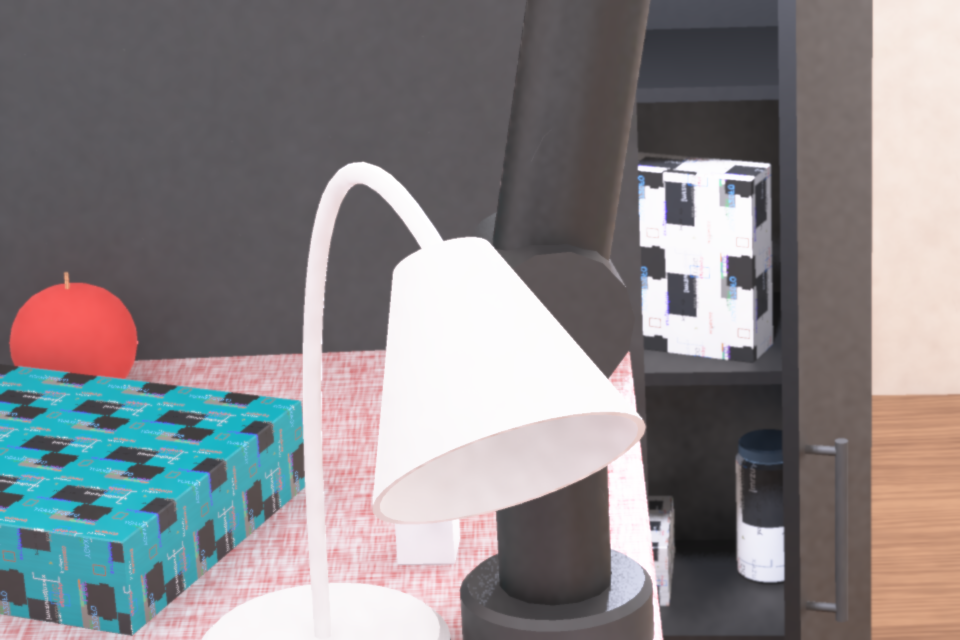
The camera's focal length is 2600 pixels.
Q1. which one is more distant the spot at pixel <264, 388> or the spot at pixel <62, 599>
A1. The spot at pixel <264, 388>

Q2. How far is the spot at pixel <560, 611> from where the picture was taken, in metres?
A2. Approximately 1.26 metres

Q3. how far away is the spot at pixel <7, 545> from the camera in this shot
Report lengths in metres.
A3. Approximately 1.34 metres

